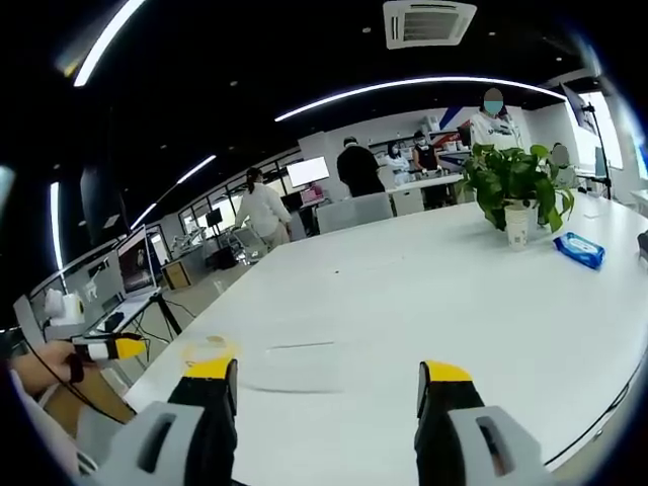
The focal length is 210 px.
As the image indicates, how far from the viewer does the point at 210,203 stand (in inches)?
200.15

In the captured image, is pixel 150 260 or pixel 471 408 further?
pixel 150 260

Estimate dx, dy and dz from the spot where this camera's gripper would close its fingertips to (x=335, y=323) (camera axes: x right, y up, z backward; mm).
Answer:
(10, -73, -288)

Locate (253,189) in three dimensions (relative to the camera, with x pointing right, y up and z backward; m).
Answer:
(-0.779, 0.766, -2.153)

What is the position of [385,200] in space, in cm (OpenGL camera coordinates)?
(34.4, 33.6, -115.1)

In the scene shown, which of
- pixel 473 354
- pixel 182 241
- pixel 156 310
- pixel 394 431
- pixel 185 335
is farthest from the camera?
pixel 182 241

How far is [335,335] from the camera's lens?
38.0 centimetres

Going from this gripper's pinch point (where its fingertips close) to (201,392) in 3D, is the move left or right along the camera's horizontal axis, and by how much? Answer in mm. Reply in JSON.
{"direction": "left", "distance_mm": 62}

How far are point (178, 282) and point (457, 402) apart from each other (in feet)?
16.834

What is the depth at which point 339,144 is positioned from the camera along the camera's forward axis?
4541 mm

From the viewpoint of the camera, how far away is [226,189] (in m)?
5.138

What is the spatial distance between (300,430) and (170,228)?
6829 mm

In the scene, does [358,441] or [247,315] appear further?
[247,315]

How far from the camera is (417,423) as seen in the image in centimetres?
17.1

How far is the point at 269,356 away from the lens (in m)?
0.369

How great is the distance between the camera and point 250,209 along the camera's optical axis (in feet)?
7.232

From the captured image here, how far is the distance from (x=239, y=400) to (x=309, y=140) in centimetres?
540.4

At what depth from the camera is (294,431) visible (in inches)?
8.08

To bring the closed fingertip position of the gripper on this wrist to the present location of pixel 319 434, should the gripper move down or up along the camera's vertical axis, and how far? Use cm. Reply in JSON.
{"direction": "down", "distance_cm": 15.7}

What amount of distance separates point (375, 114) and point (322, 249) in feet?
16.028

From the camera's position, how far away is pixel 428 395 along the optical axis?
67 mm

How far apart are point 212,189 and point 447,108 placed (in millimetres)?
6676

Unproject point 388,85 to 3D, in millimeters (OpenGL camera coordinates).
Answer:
(1104, 3044, -2669)

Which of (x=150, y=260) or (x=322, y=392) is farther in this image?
(x=150, y=260)

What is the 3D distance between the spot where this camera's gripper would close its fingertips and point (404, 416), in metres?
0.162

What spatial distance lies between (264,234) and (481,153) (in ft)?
6.980

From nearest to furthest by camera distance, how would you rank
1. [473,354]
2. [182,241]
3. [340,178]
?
1. [473,354]
2. [340,178]
3. [182,241]
